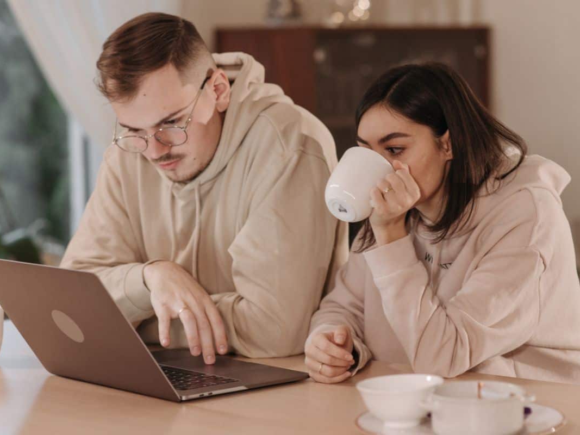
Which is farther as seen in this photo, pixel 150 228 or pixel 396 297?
pixel 150 228

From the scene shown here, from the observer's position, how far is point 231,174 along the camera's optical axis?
5.50 feet

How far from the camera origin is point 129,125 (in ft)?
5.17

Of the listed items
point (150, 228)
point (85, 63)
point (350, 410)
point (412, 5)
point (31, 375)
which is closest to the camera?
point (350, 410)

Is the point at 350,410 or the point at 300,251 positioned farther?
the point at 300,251

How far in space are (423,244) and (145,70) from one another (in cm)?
60

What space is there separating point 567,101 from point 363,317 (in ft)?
7.19

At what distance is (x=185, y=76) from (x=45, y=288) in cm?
53

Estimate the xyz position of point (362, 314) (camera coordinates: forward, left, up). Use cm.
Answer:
(158, -14, -18)

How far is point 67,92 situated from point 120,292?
1623mm

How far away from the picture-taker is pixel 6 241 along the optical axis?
2.96m

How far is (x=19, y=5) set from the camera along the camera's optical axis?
9.64ft

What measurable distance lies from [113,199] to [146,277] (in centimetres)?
27

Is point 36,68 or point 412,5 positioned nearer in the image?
point 36,68

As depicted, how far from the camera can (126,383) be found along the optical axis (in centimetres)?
128

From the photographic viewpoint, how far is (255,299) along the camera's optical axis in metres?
1.55

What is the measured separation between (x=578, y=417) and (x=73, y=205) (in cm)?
272

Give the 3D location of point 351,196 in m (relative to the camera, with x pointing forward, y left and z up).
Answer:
(1.34, -0.10, 0.03)

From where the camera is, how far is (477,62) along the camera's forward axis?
365cm

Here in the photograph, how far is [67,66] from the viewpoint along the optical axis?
3039mm

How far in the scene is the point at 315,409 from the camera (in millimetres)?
1172

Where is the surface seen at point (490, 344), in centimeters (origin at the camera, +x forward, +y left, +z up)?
(133, -32, -20)

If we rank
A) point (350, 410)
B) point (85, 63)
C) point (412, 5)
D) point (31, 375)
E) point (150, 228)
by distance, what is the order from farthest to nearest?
point (412, 5), point (85, 63), point (150, 228), point (31, 375), point (350, 410)
